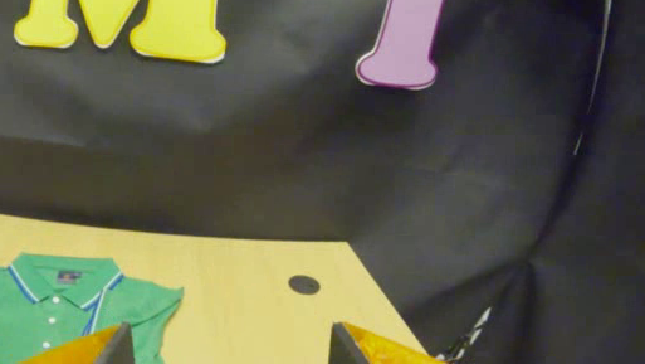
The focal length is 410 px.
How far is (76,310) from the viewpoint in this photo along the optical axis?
439 mm

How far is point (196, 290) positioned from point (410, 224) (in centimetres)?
44.1

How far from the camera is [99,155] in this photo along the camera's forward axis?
58.7 cm

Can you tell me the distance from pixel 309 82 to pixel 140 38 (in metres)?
0.283

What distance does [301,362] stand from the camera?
18.99 inches

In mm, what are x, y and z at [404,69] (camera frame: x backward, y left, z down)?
(-658, -146, -211)

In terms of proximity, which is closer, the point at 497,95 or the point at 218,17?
the point at 218,17

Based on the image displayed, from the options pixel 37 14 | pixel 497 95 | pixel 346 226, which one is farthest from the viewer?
pixel 346 226

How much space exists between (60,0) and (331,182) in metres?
0.592

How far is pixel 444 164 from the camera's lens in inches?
29.79

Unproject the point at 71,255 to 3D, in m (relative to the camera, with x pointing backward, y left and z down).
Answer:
(-0.546, 0.394, 0.142)

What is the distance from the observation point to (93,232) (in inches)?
24.71

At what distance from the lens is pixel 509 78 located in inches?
27.59

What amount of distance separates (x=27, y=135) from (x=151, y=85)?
0.239m

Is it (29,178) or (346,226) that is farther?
(346,226)

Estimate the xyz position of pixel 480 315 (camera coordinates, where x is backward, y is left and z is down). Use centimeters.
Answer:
(-89.2, -40.4, 36.8)

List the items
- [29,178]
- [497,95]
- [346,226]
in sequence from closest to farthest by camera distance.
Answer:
[29,178]
[497,95]
[346,226]

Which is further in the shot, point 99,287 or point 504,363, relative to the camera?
point 504,363

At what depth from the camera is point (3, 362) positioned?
0.985ft

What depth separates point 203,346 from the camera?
462mm

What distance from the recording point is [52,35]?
1.603 ft

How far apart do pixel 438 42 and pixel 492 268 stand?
53.6cm

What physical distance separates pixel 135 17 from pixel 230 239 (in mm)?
482
